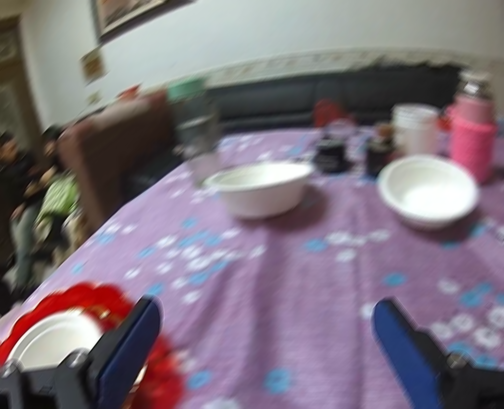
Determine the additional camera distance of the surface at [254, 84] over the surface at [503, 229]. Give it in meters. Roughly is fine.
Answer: 1.3 m.
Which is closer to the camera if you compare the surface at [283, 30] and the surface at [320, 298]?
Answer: The surface at [320, 298].
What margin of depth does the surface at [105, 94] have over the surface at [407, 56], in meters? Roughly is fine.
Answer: 0.8 m.
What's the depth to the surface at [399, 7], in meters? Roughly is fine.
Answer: 1.2 m.
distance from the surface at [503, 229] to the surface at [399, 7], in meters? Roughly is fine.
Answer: 1.6 m.
